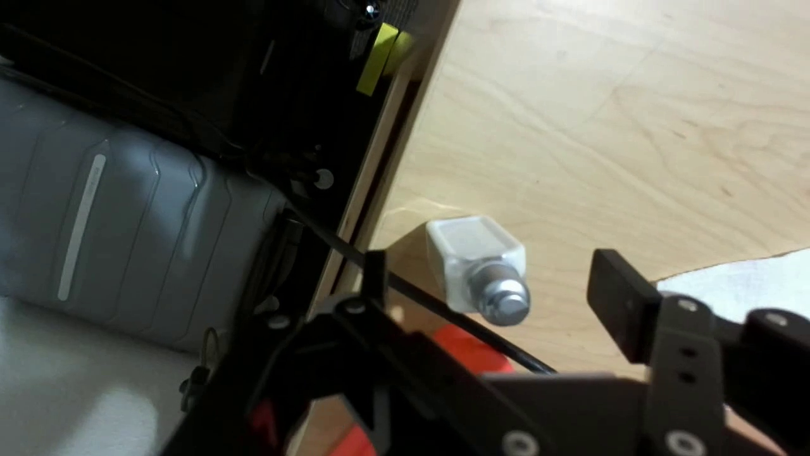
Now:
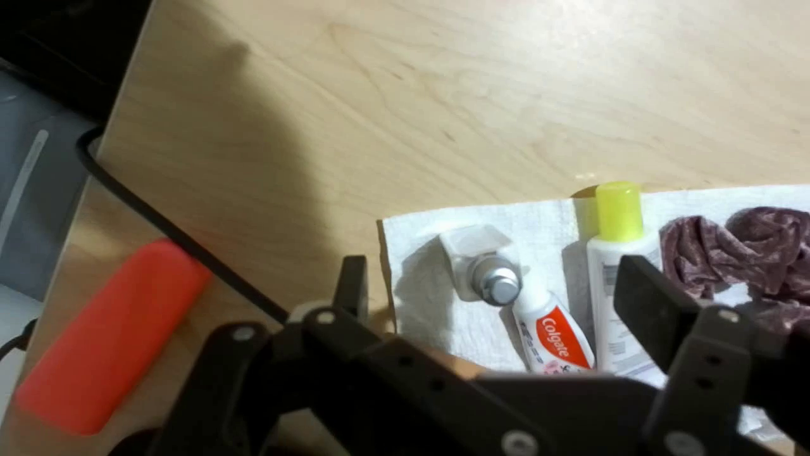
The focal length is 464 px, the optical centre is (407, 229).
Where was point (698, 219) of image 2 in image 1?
out of view
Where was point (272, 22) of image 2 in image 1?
[555, 92]
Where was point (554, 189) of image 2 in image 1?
out of view
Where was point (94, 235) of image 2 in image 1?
hidden
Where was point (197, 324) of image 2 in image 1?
hidden
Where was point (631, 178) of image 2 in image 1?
out of view
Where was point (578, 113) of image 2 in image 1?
out of view
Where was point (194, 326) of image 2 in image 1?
hidden
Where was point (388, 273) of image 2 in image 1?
hidden
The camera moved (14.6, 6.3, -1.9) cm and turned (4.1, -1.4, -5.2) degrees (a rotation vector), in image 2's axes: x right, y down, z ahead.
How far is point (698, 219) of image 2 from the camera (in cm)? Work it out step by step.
Match in image 1: out of view, so can't triangulate
Depth by eye ≈ 26.0 cm
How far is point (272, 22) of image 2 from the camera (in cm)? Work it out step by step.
Match in image 1: (555, 92)
Lens distortion: small
Without the rotation = (555, 92) rotated by (-4.1, 1.4, 5.2) degrees = (575, 141)
Disparity in x = 575 - 272 = 303 px
Pixels from centre = 575 - 407 = 168 px
Depth = (focal length × move right - pixels from centre × move ahead) / disparity = (464 × 14.6 - 168 × (-1.9)) / 303 = (6774.4 - (-319.2)) / 303 = 7093.6 / 303 = 23.4 cm
